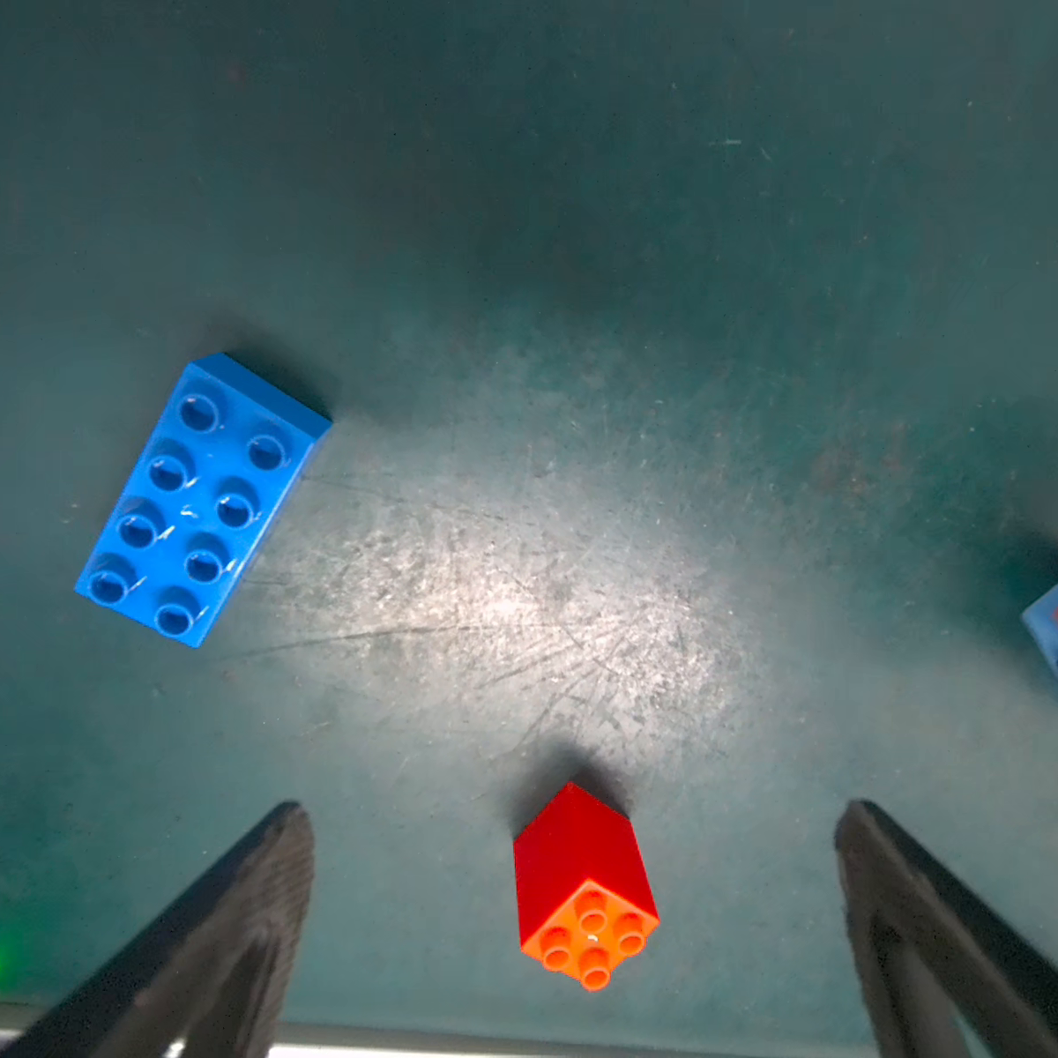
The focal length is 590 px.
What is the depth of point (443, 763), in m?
0.198
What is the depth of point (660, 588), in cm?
18.9
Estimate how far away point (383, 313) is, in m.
0.154
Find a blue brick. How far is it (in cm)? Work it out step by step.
Location: (204, 500)
Endpoints: (128, 617), (268, 381)
Size in pixels = √((268 - 128)² + (617 - 381)²) = 274 px
Physical size ≈ 6.5 cm
Distance = focal length · physical size / size in pixels = 590 · 6.5 / 274 = 14.0 cm
